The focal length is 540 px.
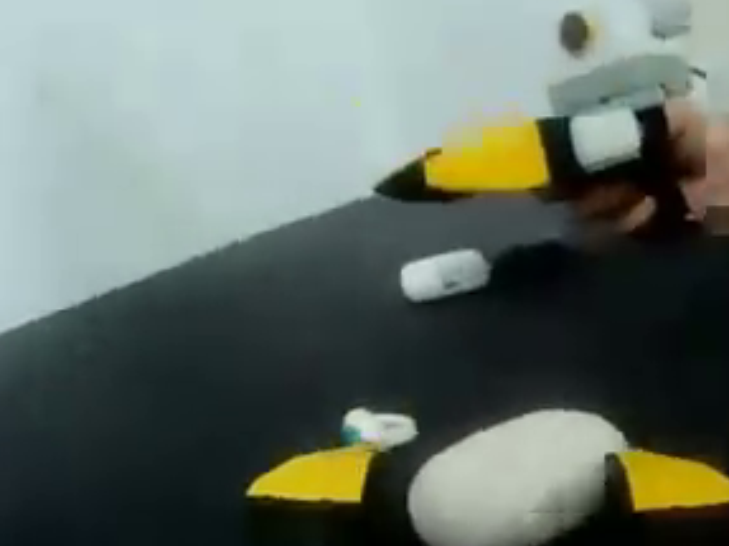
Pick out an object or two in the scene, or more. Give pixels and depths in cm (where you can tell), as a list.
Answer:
- white oval charging case (514, 483): 9.6 cm
- black table (52, 417)
- small white earphone (379, 427): 19.7 cm

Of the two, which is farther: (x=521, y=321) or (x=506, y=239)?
(x=506, y=239)

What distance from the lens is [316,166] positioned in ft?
2.679

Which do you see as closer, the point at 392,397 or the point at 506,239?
the point at 392,397

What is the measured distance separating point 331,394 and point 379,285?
0.543ft

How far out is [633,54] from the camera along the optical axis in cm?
23.0

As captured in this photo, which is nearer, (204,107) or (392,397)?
(392,397)

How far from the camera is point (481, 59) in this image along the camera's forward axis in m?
0.779

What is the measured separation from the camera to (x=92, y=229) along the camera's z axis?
0.586 meters

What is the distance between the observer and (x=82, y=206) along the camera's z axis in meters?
0.573

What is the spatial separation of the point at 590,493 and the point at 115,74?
26.04 inches

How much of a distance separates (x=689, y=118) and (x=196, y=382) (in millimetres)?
315

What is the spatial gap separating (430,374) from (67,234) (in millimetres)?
502

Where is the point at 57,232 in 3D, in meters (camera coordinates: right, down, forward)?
(-0.365, -0.033, 0.554)

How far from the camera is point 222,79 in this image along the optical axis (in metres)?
0.685

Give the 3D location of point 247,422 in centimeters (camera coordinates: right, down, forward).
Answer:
(-5.8, 7.1, 24.5)

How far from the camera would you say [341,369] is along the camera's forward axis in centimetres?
28.0

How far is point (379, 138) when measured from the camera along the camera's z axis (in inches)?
35.37
